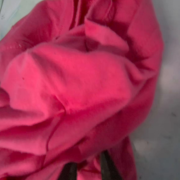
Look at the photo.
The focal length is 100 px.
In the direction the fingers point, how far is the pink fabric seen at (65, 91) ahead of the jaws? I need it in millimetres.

8

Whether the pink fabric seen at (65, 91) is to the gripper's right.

No.

